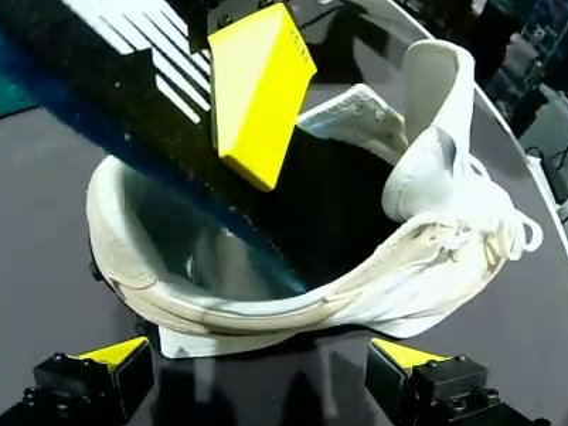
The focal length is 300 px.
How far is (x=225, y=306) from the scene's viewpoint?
0.329ft

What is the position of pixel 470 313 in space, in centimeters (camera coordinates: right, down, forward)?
(15.4, 7.9, 20.1)

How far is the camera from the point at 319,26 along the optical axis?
1.398 ft

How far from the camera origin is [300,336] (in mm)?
178

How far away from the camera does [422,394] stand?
6.7cm

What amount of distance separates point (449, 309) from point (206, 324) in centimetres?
15.2

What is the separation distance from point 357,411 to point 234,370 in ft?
0.27

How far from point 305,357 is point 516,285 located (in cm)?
22.3

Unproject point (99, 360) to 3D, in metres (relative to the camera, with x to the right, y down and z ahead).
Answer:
(-0.059, 0.046, 0.075)

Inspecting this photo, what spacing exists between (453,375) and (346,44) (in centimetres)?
45.3

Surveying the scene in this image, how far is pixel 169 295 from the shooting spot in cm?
9.4

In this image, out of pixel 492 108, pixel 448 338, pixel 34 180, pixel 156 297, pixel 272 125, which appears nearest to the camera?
pixel 272 125

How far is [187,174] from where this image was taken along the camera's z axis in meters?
0.05

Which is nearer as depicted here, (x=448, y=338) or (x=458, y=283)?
(x=458, y=283)

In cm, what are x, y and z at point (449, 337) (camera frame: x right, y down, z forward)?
(12.7, 9.2, 18.8)

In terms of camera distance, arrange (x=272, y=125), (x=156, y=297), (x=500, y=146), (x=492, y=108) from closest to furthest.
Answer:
(x=272, y=125)
(x=156, y=297)
(x=500, y=146)
(x=492, y=108)

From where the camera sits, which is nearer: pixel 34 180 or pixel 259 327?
pixel 259 327

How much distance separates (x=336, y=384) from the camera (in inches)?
6.45

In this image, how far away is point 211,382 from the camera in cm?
15.5

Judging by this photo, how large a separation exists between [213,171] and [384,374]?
0.09 metres

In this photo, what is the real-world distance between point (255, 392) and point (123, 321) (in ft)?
0.31

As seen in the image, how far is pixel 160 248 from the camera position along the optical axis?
9.6cm

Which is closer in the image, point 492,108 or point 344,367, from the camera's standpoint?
point 344,367
